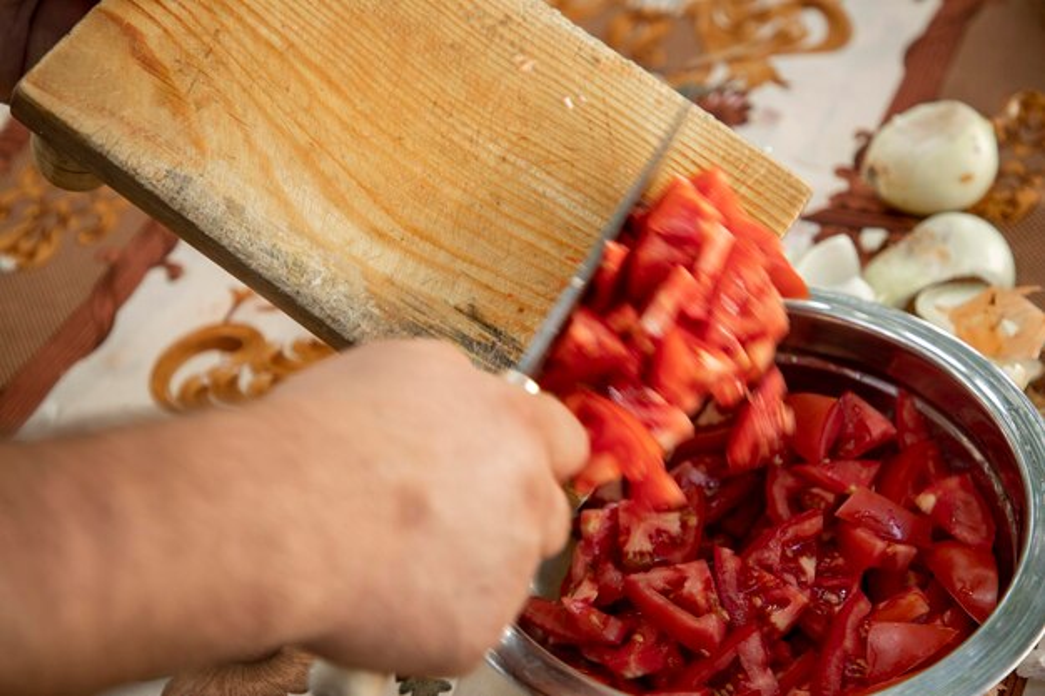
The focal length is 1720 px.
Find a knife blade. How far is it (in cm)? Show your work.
Pixel: (593, 256)
Endpoints: (516, 379), (690, 105)
Size in pixels = √((690 - 516)² + (379 - 105)²) = 325 px
Actual size ≈ 11.0 cm
Depth = focal length × actual size / size in pixels = 1720 × 11.0 / 325 = 58.2 cm
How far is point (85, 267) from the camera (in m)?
0.920
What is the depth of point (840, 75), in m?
0.972
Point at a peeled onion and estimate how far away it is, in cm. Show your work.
Pixel: (940, 257)
Endpoints: (863, 276), (1007, 242)
Size in pixels = √((1007 - 863)² + (276 - 242)²) = 148 px
Actual size ≈ 7.0 cm
Depth = focal length × actual size / size in pixels = 1720 × 7.0 / 148 = 81.4 cm
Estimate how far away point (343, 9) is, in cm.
65.4
